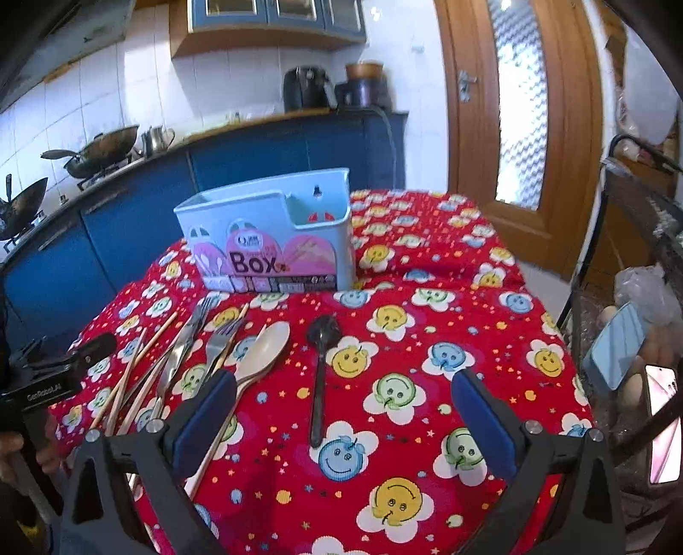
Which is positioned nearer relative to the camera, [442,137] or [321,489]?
[321,489]

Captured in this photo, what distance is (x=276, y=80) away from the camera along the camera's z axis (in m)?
1.087

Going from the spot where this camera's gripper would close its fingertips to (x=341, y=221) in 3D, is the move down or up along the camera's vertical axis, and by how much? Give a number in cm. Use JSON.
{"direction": "up", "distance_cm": 10.2}

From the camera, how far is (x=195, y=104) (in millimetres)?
864

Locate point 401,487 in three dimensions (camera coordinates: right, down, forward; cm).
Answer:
(3.2, 10.4, 11.2)

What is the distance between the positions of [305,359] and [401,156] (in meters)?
1.551

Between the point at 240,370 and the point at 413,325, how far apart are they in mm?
142

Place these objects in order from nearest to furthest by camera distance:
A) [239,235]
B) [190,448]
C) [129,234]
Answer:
[190,448], [239,235], [129,234]

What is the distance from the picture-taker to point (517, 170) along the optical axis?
1.030 metres

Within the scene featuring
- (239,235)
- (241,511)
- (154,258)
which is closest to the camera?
(241,511)

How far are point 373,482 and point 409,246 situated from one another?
26.0cm

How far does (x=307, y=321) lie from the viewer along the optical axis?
0.753 ft

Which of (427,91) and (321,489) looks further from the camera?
(427,91)

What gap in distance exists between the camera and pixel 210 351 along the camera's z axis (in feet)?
0.662

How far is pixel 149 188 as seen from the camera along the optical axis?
56.3cm

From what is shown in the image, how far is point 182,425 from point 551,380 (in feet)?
0.730

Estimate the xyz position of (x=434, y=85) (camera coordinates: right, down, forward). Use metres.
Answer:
(0.507, -1.165, 1.029)

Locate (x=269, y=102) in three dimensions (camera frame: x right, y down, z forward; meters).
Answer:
(-0.412, -1.093, 1.133)

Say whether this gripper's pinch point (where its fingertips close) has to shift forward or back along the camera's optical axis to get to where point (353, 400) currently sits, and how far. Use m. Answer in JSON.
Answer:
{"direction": "forward", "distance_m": 0.033}

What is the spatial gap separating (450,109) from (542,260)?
981 mm

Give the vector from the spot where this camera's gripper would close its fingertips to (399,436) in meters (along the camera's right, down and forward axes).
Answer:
(0.033, 0.046, 0.008)

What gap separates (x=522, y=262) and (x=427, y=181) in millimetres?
756

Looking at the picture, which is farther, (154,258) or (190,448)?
(154,258)

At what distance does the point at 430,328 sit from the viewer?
0.671ft

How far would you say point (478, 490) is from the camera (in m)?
0.100

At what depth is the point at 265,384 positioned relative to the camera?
18.0 centimetres

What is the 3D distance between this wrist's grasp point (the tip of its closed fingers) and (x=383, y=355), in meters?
0.067
